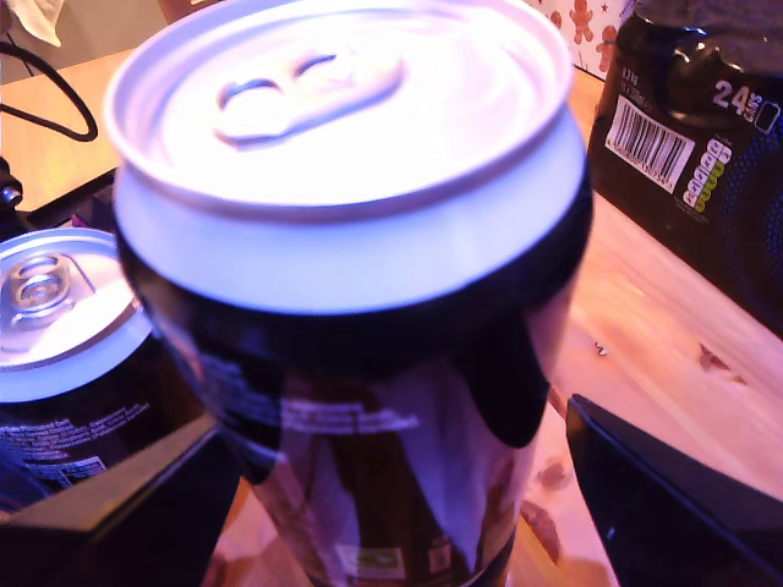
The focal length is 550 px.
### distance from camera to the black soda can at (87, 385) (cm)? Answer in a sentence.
It's 14.2 cm away.

